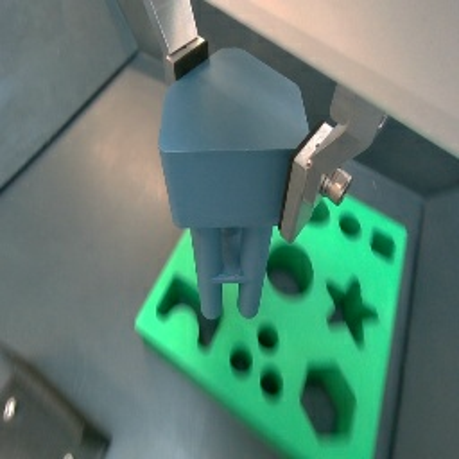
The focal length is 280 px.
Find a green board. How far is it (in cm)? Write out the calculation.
Position in the image: (309, 372)
Opposite edges: (147, 300), (391, 338)
Span in pixels = √((391 − 147)² + (338 − 300)²) = 247 px
True span ≈ 25.2 cm
Distance from the camera = focal length × true span ÷ span in pixels = 280 × 25.2 ÷ 247 = 28.6 cm
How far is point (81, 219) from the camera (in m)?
0.382
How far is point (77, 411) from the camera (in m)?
0.286
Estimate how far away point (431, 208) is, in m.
0.406
